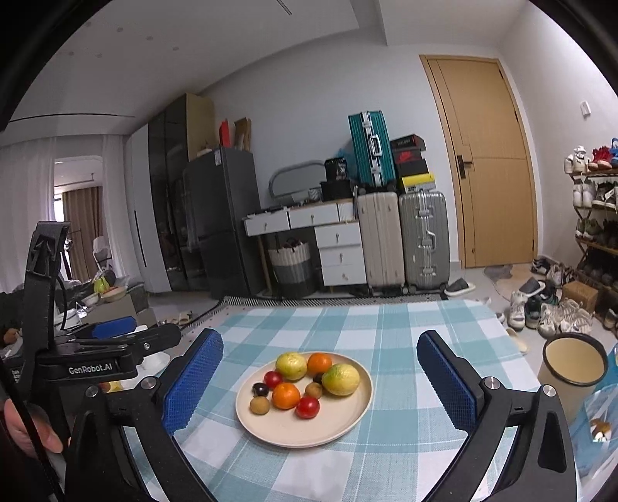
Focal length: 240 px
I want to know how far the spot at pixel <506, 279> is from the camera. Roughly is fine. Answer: 153 centimeters.
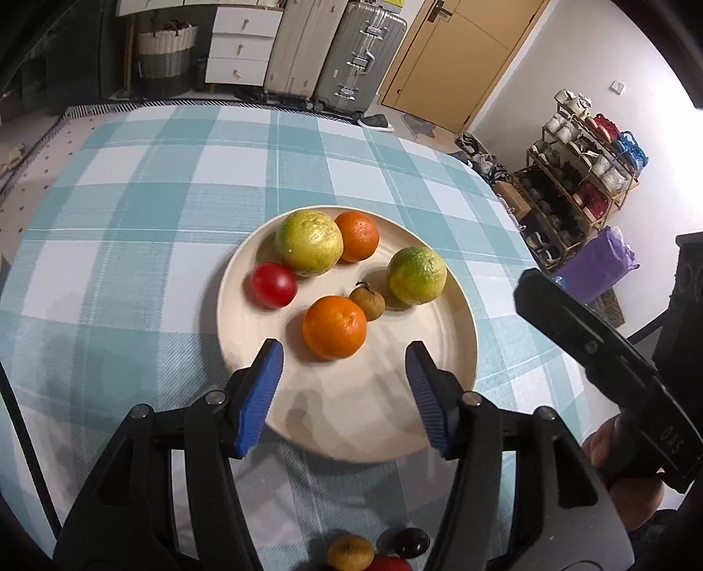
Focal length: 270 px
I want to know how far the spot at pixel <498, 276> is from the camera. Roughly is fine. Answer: 31 centimeters.
